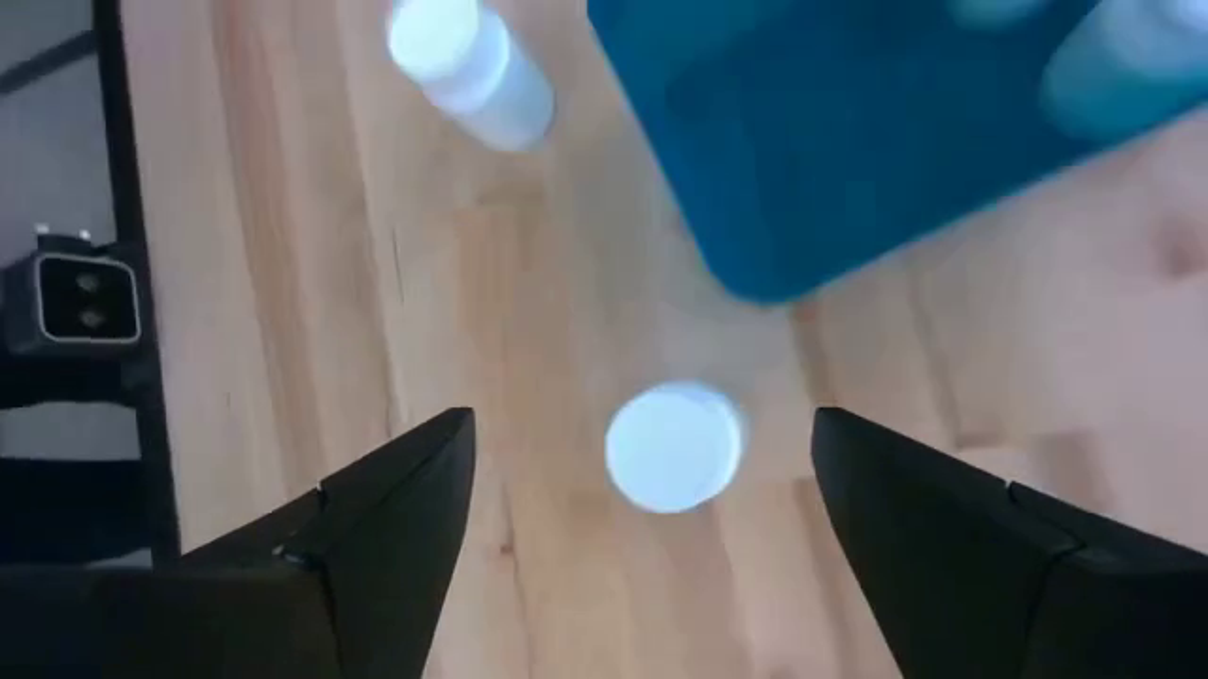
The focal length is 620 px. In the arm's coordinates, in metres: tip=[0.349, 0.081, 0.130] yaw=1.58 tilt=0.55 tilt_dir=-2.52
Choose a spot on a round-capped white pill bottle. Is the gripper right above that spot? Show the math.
Round-capped white pill bottle: at (674, 447)
Where the gripper would land: (720, 420)
Offset right in the image ≈ -0.012 m
Offset up in the image ≈ -0.008 m
Image right, in the arm's axes = (cos(yaw), sin(yaw)) = (cos(1.58), sin(1.58)) = (-0.009, 1.000)
Image up, in the arm's axes = (-sin(yaw), cos(yaw)) = (-1.000, -0.009)
Move = offset right × image right + offset up × image up = -0.012 × (-0.009, 1.000) + (-0.008) × (-1.000, -0.009) = (0.008, -0.012) m
Goal = tip + move = (0.349, 0.081) + (0.008, -0.012) = (0.357, 0.069) m
Length of the move = √(0.008² + (-0.012)²) = 0.014 m
Lined up (within 0.02 m)? 0.014 < 0.02, so yes
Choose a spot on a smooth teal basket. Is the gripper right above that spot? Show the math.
Smooth teal basket: at (888, 140)
Where the gripper would land: (720, 420)
Offset right in the image ≈ 0.055 m
Offset up in the image ≈ 0.103 m
Image right, in the arm's axes = (cos(yaw), sin(yaw)) = (cos(1.58), sin(1.58)) = (-0.009, 1.000)
Image up, in the arm's axes = (-sin(yaw), cos(yaw)) = (-1.000, -0.009)
Move = offset right × image right + offset up × image up = 0.055 × (-0.009, 1.000) + 0.103 × (-1.000, -0.009) = (-0.103, 0.054) m
Goal = tip + move = (0.349, 0.081) + (-0.103, 0.054) = (0.246, 0.135) m
Length of the move = √((-0.103)² + 0.054²) = 0.116 m
Lined up (within 0.02 m)? 0.116 ≥ 0.02, so no
